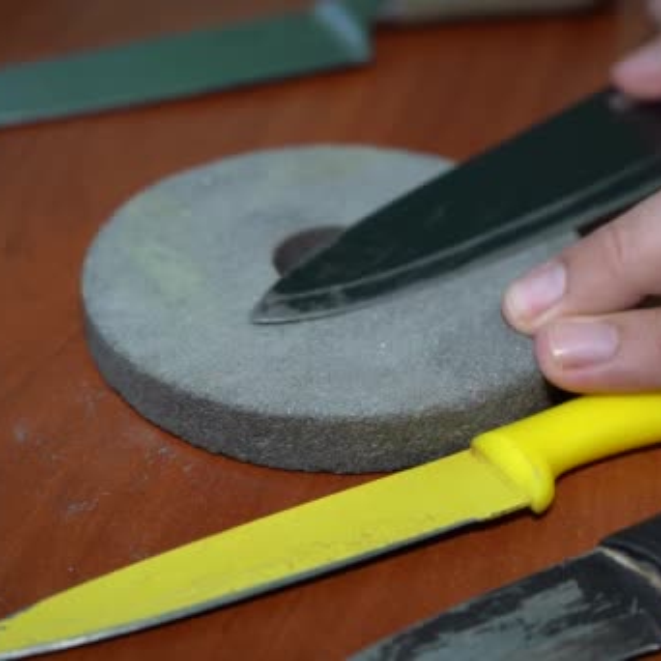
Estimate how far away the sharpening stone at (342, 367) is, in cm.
46.4
